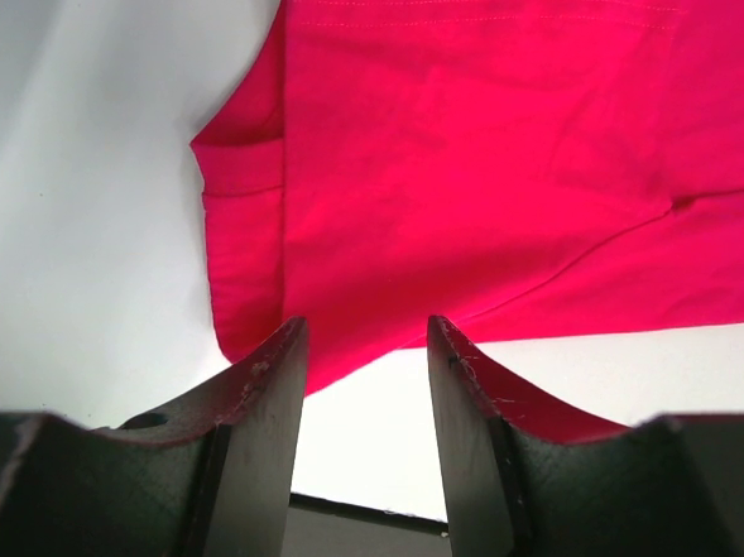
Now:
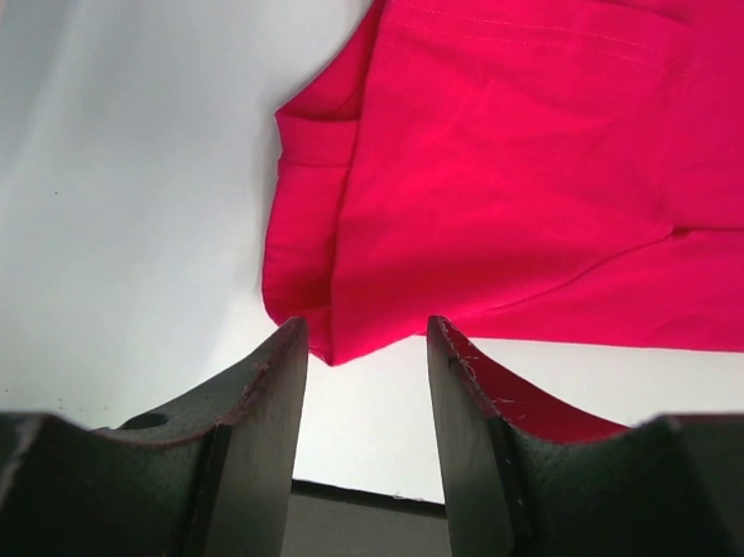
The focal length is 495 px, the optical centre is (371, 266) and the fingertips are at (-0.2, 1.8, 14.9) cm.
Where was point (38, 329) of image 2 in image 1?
[21, 333]
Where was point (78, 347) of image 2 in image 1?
[62, 354]
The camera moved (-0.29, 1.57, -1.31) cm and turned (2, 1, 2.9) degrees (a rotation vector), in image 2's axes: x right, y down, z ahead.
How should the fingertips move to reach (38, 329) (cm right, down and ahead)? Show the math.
Same point in image 1: (21, 333)
Lens distortion: small
With the camera's turn undone = (21, 333) rotated by (-2, -1, -2.9) degrees = (10, 370)
Parallax in y = 370 − 329 = 41 px
Pixels from centre = 370 − 266 = 104 px
Depth = (focal length × move down − pixels from centre × move ahead) ÷ parallax = (495 × 1.57 − 104 × (-1.31)) ÷ 41 = (777.15 − (-136.24)) ÷ 41 = 913.39 ÷ 41 = 22.3 cm
Right of the camera ≈ -15.2 cm
Down from the camera ≈ 2.8 cm
Offset = (right, down, depth) − fingertips = (-15.2, 2.8, 22.3) − (-0.2, 1.8, 14.9) = (-15.0, 1.0, 7.4) cm
Between the fingers? no
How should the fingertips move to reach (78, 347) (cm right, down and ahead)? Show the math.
Same point in image 1: (62, 354)
Lens distortion: small
With the camera's turn undone = (62, 354) rotated by (-2, -1, -2.9) degrees = (53, 389)
Parallax in y = 389 − 347 = 42 px
Pixels from centre = 389 − 266 = 123 px
Depth = (focal length × move down − pixels from centre × move ahead) ÷ parallax = (495 × 1.57 − 123 × (-1.31)) ÷ 42 = (777.15 − (-161.13)) ÷ 42 = 938.28 ÷ 42 = 22.3 cm
Right of the camera = (x − centre x) × depth ÷ focal length = (78 − 371) × 22.3 ÷ 495 = -13.2 cm
Down from the camera = (y − centre y) × depth ÷ focal length = (347 − 266) × 22.3 ÷ 495 = 3.6 cm
Offset = (right, down, depth) − fingertips = (-13.2, 3.6, 22.3) − (-0.2, 1.8, 14.9) = (-13.0, 1.8, 7.4) cm
Between the fingers? no
